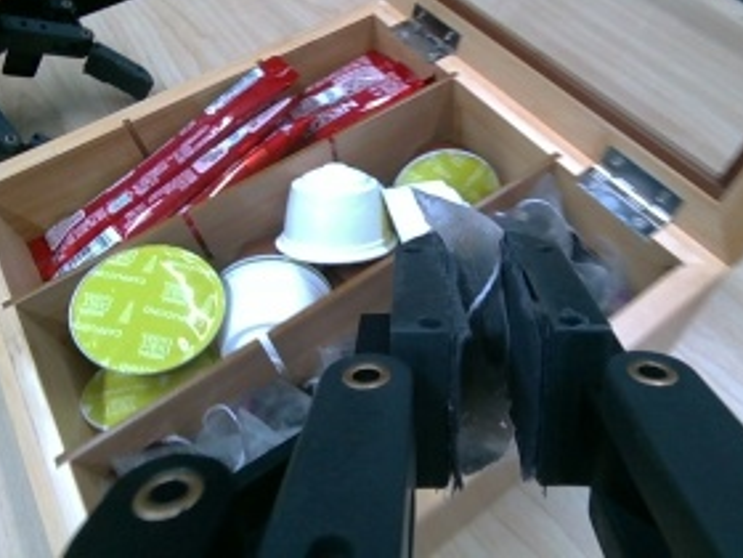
What's the grasp width for the cup at (335,219)?

4.5 cm.

distance camera the cup at (335,219)

23.4 cm.

The wooden tea box — depth?

24.2 cm.

What depth does the camera see the lid at (664,73) at?

23.3 cm.

